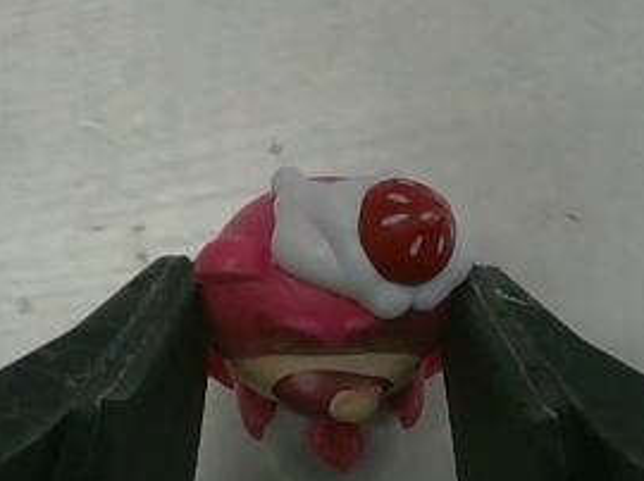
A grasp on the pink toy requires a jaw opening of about 3.5 cm.
